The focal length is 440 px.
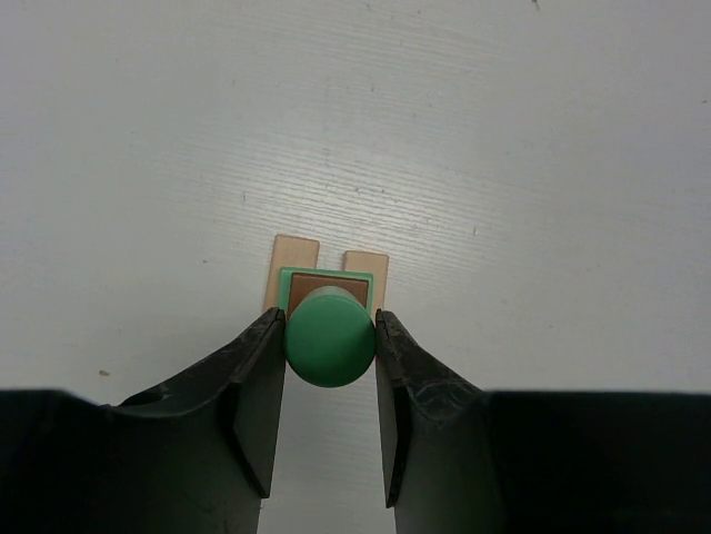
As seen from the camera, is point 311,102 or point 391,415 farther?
point 311,102

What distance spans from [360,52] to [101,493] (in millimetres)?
324

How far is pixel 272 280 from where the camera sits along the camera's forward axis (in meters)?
0.297

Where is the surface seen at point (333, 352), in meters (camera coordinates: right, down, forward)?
(-0.004, 0.025, 0.137)

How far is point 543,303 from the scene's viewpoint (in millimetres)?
320

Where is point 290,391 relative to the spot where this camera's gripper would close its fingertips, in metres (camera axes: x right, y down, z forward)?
(-0.034, 0.067, 0.154)

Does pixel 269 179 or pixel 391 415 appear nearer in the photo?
pixel 391 415

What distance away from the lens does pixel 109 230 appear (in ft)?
0.971

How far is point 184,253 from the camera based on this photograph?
0.300m

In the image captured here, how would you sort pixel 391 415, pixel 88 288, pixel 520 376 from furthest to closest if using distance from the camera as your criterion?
pixel 520 376
pixel 88 288
pixel 391 415

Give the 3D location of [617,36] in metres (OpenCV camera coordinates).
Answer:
(0.205, -0.178, 0.328)

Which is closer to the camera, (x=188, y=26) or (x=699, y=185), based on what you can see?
(x=188, y=26)

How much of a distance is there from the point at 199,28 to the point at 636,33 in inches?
12.80

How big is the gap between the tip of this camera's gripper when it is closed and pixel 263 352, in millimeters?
46

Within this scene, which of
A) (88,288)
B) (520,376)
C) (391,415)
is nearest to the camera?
(391,415)

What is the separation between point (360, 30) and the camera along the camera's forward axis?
0.312 metres

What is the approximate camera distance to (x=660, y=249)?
1.077 feet

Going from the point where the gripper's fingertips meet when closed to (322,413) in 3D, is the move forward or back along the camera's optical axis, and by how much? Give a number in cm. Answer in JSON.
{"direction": "forward", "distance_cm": 15.6}

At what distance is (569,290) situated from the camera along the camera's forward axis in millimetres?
322

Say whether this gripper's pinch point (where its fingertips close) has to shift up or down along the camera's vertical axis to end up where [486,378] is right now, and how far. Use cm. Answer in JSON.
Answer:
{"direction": "down", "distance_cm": 6.1}

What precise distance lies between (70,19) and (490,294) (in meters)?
0.350

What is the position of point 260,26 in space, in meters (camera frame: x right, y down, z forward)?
(-0.061, -0.173, 0.306)

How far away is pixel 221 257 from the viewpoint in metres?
0.302

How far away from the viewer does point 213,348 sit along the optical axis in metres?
0.301

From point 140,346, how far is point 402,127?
23.9 cm

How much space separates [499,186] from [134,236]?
0.855ft

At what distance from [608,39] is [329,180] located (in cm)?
23.9
